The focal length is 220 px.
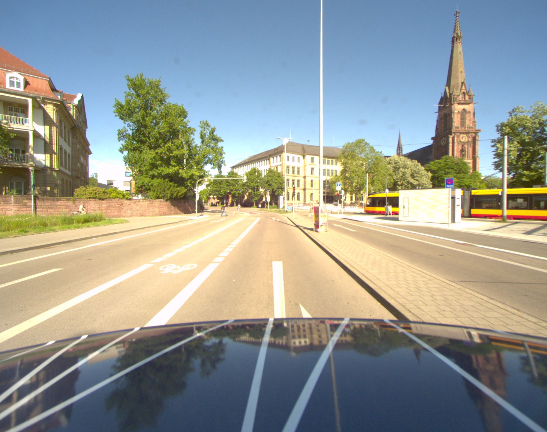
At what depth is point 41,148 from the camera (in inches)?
1128

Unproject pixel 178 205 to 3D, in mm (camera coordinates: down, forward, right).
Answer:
(-1598, 33738, -14351)

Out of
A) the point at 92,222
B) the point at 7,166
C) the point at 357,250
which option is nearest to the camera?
the point at 357,250

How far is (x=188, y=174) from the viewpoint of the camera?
32.2 meters

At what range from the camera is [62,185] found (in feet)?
108

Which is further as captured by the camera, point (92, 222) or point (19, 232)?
point (92, 222)

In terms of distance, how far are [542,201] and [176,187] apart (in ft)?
132

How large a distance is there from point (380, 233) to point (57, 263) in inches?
559

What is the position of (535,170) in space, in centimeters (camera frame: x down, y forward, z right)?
(-779, 3803, 4457)

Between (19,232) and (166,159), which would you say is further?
(166,159)

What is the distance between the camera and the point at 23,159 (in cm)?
2611

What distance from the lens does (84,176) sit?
4655 centimetres

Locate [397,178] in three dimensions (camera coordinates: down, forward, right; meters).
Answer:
(-11.57, 68.56, 38.09)

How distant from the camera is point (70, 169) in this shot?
3788 centimetres

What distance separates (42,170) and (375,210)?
46445mm

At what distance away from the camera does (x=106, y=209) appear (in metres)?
24.3

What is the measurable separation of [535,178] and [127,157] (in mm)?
70539

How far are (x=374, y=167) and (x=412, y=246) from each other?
58694 millimetres

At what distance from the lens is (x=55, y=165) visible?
2952 cm

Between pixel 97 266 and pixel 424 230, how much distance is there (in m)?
16.4

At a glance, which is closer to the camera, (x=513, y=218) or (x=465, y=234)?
(x=465, y=234)

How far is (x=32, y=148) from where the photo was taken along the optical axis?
26.2 metres

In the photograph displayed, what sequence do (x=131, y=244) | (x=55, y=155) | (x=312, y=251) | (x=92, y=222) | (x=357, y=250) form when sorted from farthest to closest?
(x=55, y=155) > (x=92, y=222) > (x=131, y=244) > (x=312, y=251) > (x=357, y=250)
